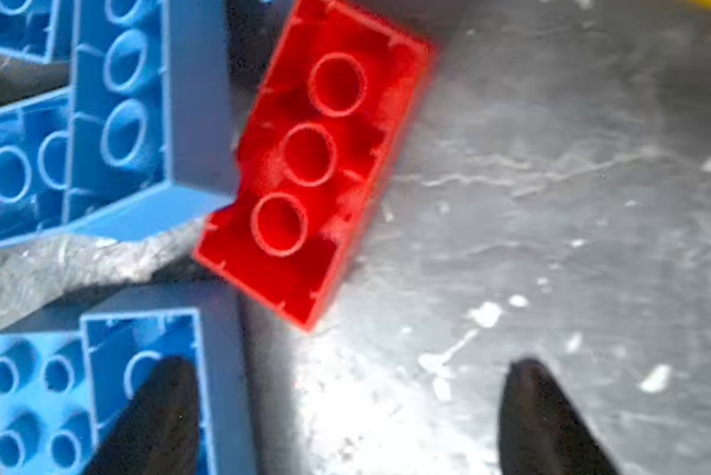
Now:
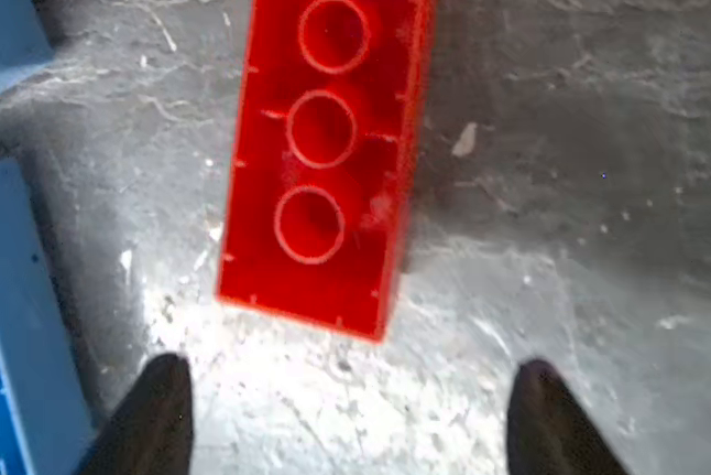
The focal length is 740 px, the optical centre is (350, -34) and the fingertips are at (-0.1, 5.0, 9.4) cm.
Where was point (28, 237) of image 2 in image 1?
[235, 357]
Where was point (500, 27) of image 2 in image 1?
[706, 286]
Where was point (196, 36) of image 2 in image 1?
[412, 214]
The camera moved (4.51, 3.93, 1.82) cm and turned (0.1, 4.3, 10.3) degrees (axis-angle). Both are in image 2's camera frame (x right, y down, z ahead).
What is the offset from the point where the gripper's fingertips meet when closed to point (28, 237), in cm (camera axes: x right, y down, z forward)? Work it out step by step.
Same point in image 1: (235, 357)
Lens distortion: small
Without the rotation = (235, 357) rotated by (-0.1, -4.3, -10.3) degrees = (251, 382)
Disparity in x = 251 - 28 = 223 px
Pixels from centre = 251 - 350 = -99 px
Depth = (focal length × move right - pixels from centre × move ahead) / disparity = (740 × 4.51 - (-99) × 1.82) / 223 = (3337.4 - (-180.18)) / 223 = 3517.58 / 223 = 15.8 cm
Right of the camera ≈ -6.9 cm
Down from the camera ≈ 5.4 cm
From the fingertips = (right, down, depth) - fingertips = (-6.9, 5.4, 15.8) - (-0.1, 5.0, 9.4) = (-6.8, 0.4, 6.4) cm
Between the fingers? no
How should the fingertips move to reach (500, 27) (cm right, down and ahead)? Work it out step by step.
Same point in image 1: (706, 286)
Lens distortion: small
Without the rotation = (706, 286) rotated by (-0.1, -4.3, -10.3) degrees = (689, 215)
Disparity in x = 689 - 500 = 189 px
Pixels from centre = 689 - 350 = 339 px
Depth = (focal length × move right - pixels from centre × move ahead) / disparity = (740 × 4.51 - 339 × 1.82) / 189 = (3337.4 - 616.98) / 189 = 2720.42 / 189 = 14.4 cm
Right of the camera = (x - centre x) × depth / focal length = (500 - 350) × 14.4 / 740 = 2.9 cm
Down from the camera = (y - centre y) × depth / focal length = (27 - (-34)) × 14.4 / 740 = 1.2 cm
From the fingertips = (right, down, depth) - fingertips = (2.9, 1.2, 14.4) - (-0.1, 5.0, 9.4) = (3.0, -3.8, 5.0) cm
Between the fingers? no
